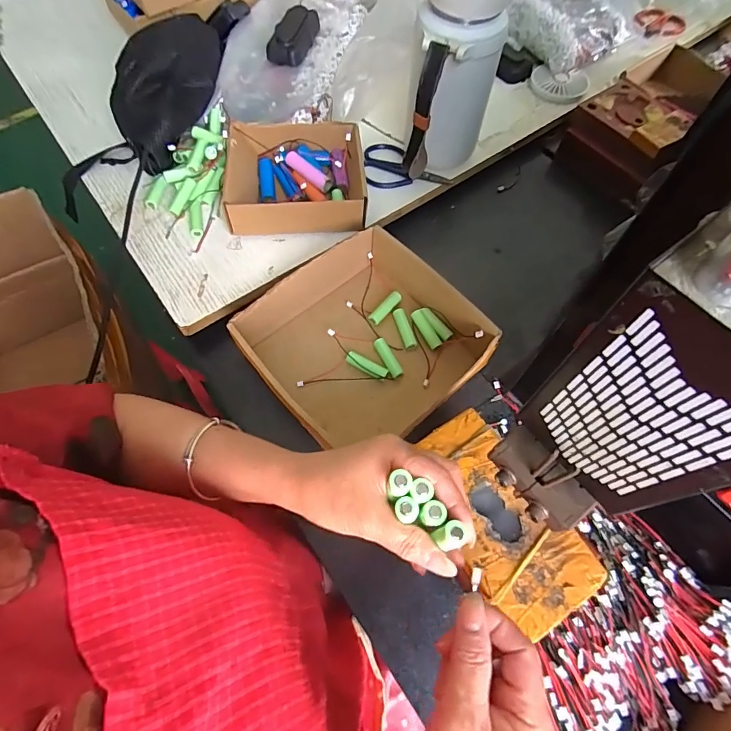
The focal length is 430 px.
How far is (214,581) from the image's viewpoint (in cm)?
24.4

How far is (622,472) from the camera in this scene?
0.191m

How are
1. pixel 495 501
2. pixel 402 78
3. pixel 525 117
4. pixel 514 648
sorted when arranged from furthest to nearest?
pixel 525 117 > pixel 402 78 > pixel 495 501 > pixel 514 648

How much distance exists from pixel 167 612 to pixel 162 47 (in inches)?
24.36

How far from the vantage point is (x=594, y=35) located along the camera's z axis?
0.641 m

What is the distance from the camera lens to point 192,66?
1.752 feet

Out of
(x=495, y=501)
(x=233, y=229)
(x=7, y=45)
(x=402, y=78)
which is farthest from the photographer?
(x=7, y=45)

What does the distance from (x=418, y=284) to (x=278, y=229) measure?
0.181m

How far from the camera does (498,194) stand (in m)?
0.609

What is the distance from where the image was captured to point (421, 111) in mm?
470

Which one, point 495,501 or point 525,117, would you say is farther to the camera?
point 525,117

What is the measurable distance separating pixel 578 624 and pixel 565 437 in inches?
9.70

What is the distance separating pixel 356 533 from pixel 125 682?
0.130 metres

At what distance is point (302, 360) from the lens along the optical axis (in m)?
0.487

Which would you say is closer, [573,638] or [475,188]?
[573,638]

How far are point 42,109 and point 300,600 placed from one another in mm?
766

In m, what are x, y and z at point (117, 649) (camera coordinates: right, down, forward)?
(-0.107, 0.122, 0.195)

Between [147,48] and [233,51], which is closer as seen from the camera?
[147,48]

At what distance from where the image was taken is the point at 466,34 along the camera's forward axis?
428 millimetres

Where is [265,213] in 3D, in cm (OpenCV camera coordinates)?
(-11.4, -17.5, 48.6)

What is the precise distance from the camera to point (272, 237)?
0.521 meters

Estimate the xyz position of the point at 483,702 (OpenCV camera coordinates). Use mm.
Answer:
(61, 172, 232)

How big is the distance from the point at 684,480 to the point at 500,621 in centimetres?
14.7
